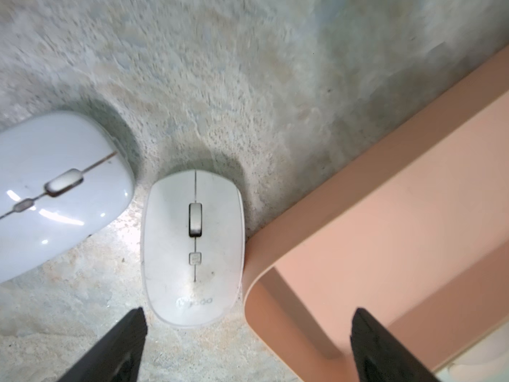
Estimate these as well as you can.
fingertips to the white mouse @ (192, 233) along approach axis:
5.0 cm.
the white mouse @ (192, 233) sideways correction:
Left by 3.1 cm.
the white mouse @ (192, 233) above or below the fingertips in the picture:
Above.
